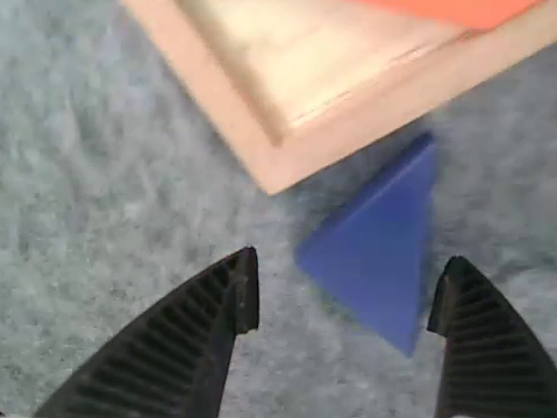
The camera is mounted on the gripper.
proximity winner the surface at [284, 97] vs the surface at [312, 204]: surface at [284, 97]
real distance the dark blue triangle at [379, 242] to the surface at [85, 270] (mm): 89
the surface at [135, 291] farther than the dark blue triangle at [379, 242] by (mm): 24
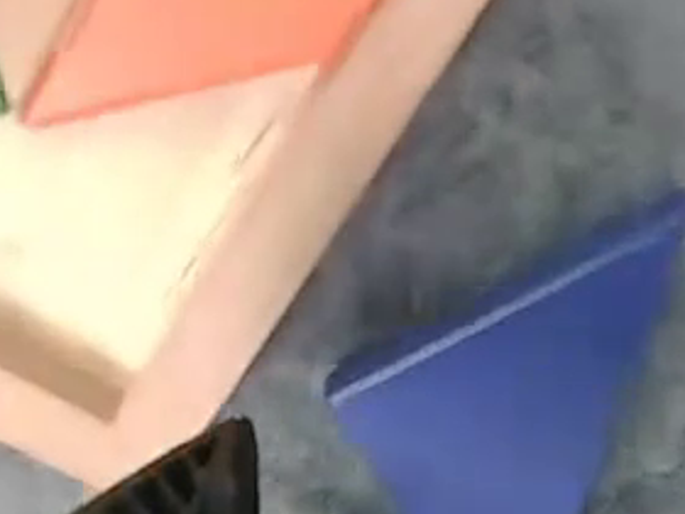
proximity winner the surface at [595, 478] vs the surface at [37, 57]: surface at [37, 57]
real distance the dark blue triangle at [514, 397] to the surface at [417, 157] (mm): 33
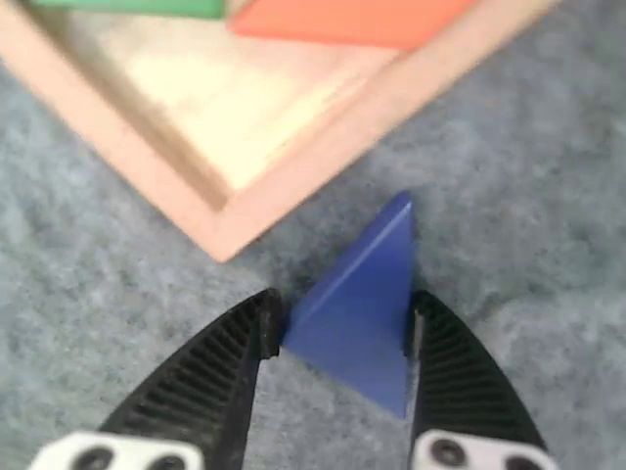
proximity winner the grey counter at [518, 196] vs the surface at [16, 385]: grey counter at [518, 196]
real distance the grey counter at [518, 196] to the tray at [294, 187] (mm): 58
